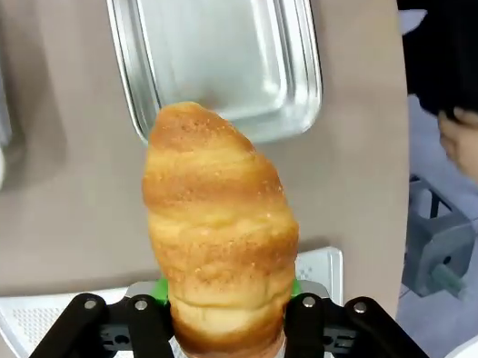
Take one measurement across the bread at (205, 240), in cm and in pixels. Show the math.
Real size ≈ 4.6 cm
Opposite edges: (155, 254), (293, 218)
Size in pixels = √((293 - 155)² + (254 - 218)²) = 143 px
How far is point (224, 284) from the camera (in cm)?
9.3
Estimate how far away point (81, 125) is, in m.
0.256
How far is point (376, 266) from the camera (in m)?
0.325
